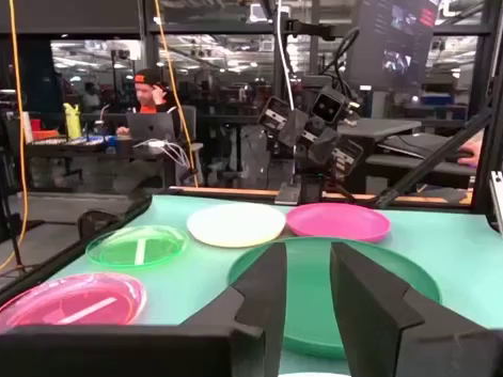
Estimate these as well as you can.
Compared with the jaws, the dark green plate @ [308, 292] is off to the right.
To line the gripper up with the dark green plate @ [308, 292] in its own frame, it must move 21.2 centimetres down.
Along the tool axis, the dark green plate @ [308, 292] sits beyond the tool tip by 27.7 centimetres.
